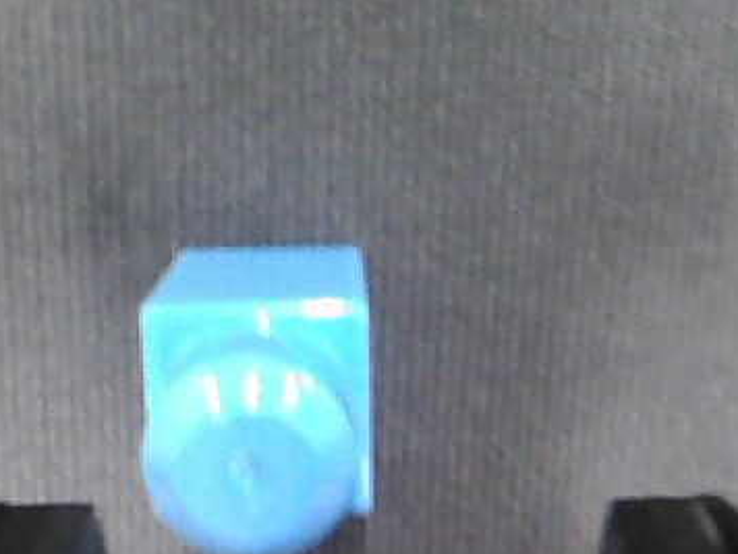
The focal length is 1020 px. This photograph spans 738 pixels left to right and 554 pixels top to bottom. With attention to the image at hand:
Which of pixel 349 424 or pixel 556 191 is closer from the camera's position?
pixel 349 424

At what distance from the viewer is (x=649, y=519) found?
98 millimetres

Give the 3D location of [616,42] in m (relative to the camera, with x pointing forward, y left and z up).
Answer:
(0.163, -0.039, 0.037)

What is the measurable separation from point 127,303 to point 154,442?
51mm

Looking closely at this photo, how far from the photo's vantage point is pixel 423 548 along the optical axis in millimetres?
183

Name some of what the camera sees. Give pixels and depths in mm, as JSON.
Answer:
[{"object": "small blue plastic one-stud block", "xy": [256, 413], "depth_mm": 120}]

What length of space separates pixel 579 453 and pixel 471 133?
0.194 ft

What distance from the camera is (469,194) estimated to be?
16.8 cm

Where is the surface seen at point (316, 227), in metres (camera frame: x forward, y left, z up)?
(0.169, 0.009, 0.008)

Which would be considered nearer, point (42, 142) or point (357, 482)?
point (357, 482)

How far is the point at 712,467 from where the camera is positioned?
7.09 inches

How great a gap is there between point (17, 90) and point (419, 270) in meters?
0.071

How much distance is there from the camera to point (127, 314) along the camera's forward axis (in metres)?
0.172

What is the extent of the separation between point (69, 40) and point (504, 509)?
0.108 meters

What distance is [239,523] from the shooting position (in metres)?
0.124

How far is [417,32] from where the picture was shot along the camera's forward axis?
6.39 inches

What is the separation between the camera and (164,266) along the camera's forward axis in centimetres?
17.1
